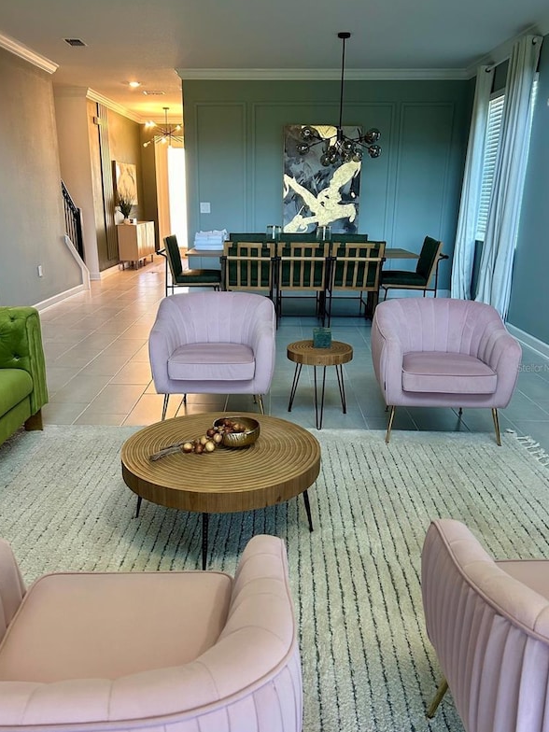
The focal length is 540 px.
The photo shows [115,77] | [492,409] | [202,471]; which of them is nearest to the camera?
[202,471]

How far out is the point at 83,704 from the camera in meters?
0.67

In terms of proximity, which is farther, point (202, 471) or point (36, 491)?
point (36, 491)

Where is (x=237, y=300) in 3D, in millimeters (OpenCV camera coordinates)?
(-232, -413, 3388)

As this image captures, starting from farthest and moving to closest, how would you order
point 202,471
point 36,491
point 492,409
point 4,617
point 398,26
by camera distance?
point 398,26
point 492,409
point 36,491
point 202,471
point 4,617

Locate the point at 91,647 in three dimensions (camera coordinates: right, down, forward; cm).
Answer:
(-37, 56, 108)

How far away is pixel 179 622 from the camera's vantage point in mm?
1154

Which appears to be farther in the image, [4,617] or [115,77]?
[115,77]

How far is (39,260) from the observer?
626 centimetres

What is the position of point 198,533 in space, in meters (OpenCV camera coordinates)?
(-0.31, 0.69, 2.21)

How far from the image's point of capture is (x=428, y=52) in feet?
19.5

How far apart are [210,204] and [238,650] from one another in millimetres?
7132

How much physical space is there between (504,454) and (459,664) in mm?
2026

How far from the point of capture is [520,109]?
4.94 metres

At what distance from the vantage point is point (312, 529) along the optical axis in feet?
7.25

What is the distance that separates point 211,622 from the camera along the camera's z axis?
3.80 ft

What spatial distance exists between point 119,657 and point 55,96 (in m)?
8.34

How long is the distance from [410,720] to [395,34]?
568cm

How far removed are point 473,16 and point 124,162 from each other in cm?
689

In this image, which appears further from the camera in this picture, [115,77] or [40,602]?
[115,77]

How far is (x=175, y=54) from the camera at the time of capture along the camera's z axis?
593cm

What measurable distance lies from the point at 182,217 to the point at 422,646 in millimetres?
11748

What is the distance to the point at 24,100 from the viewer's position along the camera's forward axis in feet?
19.0
